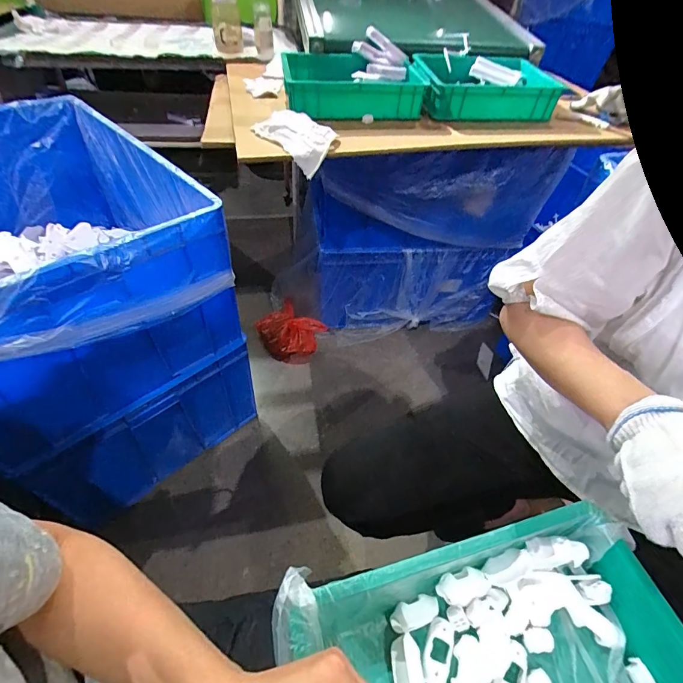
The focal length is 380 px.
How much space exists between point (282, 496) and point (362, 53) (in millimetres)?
1208

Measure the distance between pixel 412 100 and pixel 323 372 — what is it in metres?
0.901

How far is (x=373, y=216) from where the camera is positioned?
1.106 m

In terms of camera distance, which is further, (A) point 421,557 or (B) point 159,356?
(B) point 159,356

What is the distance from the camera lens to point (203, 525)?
0.996m

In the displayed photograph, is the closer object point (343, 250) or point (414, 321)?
point (343, 250)

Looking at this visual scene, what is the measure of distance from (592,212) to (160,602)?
0.519m

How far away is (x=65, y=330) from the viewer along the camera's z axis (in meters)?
0.598

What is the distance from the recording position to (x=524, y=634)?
378 millimetres

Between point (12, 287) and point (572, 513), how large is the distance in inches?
29.39

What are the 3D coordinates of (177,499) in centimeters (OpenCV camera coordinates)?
(-44.7, 43.1, 103.9)

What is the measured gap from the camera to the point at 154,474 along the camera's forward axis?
1028 mm

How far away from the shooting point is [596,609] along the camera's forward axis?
386 mm

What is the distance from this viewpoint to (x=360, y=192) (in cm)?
103.0

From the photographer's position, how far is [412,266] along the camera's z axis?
4.134 feet

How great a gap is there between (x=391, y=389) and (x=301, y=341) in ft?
1.196

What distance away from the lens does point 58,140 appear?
0.963m

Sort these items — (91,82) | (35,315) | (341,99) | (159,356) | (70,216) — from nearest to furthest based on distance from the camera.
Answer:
(35,315)
(159,356)
(341,99)
(70,216)
(91,82)

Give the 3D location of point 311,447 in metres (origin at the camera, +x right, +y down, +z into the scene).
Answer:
(-0.092, 0.327, 1.180)

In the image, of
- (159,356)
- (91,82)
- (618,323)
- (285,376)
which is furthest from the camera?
(91,82)

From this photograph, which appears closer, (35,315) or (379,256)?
(35,315)

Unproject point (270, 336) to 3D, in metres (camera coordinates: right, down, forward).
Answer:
(-0.252, -0.016, 1.344)

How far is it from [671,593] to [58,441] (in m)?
1.012
